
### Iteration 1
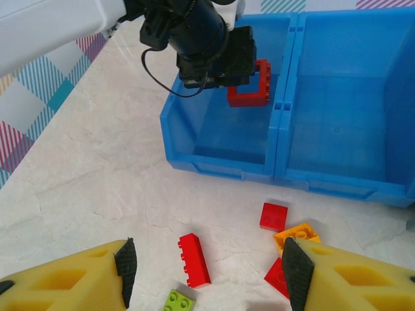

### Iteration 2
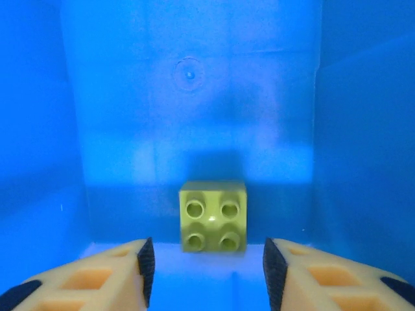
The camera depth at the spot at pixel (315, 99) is 12.4 cm.

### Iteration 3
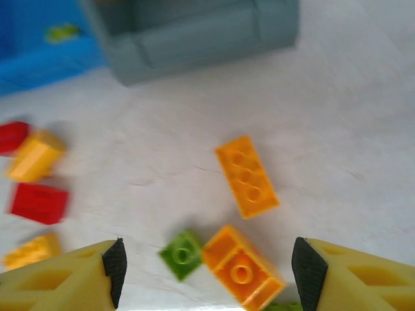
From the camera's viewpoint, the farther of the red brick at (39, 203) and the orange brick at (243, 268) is the red brick.
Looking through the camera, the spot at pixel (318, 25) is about 23.3 cm away.

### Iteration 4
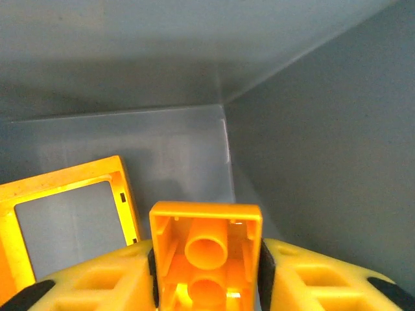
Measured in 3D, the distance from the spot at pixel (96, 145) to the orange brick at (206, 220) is 8.1 cm.

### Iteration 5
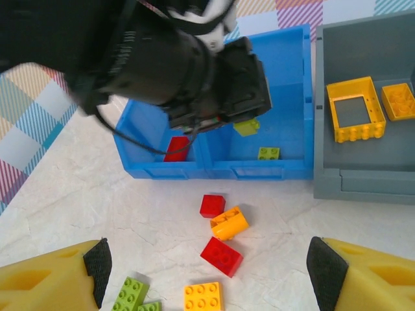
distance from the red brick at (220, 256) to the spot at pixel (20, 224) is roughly 46.0 cm
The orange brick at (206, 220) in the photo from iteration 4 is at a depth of 7.7 cm.
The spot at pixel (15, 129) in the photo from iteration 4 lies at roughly 11.9 cm from the camera.
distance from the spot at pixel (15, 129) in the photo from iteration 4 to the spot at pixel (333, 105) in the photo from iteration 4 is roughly 13.5 cm
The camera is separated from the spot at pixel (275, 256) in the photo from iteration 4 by 7.4 cm.
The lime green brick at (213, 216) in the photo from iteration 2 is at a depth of 11.8 cm.
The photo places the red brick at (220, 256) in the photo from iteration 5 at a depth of 33.6 cm.
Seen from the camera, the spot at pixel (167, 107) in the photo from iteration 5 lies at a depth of 18.8 cm.
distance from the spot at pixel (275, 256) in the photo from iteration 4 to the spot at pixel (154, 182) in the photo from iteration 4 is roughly 8.2 cm
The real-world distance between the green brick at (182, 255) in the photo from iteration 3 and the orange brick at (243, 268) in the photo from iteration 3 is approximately 5.4 cm.
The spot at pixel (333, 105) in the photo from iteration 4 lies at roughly 7.9 cm from the camera.
